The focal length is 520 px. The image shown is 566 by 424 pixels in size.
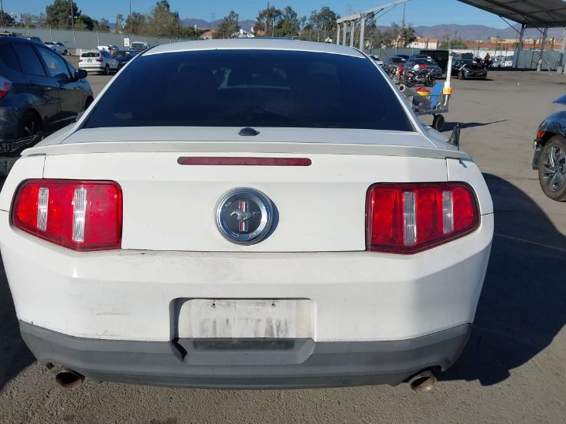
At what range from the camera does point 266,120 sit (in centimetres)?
252

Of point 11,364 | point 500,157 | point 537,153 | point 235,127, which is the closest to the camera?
point 235,127

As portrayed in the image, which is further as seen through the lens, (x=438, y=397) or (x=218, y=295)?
(x=438, y=397)

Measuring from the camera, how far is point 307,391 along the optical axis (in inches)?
107

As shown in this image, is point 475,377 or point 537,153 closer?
point 475,377

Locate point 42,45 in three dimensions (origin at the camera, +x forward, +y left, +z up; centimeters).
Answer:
(763, 359, 250)

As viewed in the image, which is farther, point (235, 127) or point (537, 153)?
point (537, 153)

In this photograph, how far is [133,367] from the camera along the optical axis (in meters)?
1.95

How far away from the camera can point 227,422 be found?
96.4 inches

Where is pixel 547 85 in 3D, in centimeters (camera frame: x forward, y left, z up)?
(3342, -1674, 805)

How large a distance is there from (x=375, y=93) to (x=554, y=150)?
439 centimetres

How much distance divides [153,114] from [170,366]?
1.24 m

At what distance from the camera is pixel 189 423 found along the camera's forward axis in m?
2.43

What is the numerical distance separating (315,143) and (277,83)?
3.76ft

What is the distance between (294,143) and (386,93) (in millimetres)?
1128

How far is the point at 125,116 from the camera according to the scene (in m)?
2.55

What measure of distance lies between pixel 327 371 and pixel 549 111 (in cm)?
1826

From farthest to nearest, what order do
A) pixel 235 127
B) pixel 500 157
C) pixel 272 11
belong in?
1. pixel 272 11
2. pixel 500 157
3. pixel 235 127

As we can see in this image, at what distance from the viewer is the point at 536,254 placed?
4.64 meters

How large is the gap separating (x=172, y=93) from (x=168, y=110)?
0.21 metres

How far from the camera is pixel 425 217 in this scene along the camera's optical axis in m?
1.98

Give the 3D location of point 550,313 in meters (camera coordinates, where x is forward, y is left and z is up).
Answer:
(3.62, -1.82, -0.69)

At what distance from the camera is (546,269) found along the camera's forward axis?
431cm
